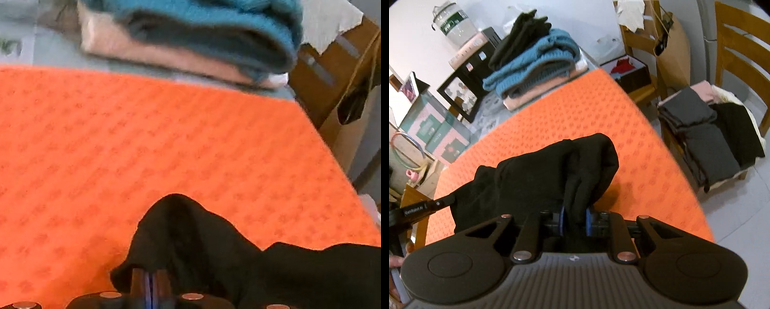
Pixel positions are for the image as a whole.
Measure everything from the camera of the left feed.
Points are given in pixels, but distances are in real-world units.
**Question:** How far apart, point to point, are point (29,215) and point (213,305)?
**Answer:** Best guess: 237 mm.

**Question:** What is the true 3D distance from point (35,85) to point (237,118)?
**Answer:** approx 255 mm

**Question:** Am I right that point (29,215) is closer to the camera than point (35,85), or not?
**Answer:** Yes

**Question:** Tell me the distance between the camera and point (111,188).
**Answer:** 345 mm.

**Question:** Let me know the depth of point (356,116).
**Answer:** Its depth is about 915 mm.

**Question:** Depth of point (215,210) from the viewer?
**Answer:** Close to 372 mm.

**Question:** Of point (213,305) and point (237,118), which is a longer way from the camera?
**Answer:** Probably point (237,118).

**Question:** I'd like to know the distance between point (215,210) and point (356,116).
**Answer:** approx 686 mm

